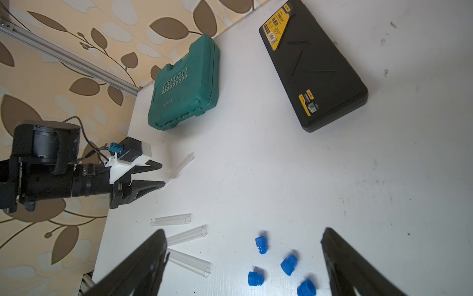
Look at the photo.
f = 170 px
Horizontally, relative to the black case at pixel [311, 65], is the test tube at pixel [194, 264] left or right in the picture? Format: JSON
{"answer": "left"}
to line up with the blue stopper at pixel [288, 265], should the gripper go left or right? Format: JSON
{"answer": "right"}
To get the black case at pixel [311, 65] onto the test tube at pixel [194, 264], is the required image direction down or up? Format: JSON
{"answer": "down"}
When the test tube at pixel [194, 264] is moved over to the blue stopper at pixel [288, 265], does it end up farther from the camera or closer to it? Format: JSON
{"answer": "closer"}
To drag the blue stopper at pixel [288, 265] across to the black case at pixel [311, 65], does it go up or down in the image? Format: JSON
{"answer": "up"}
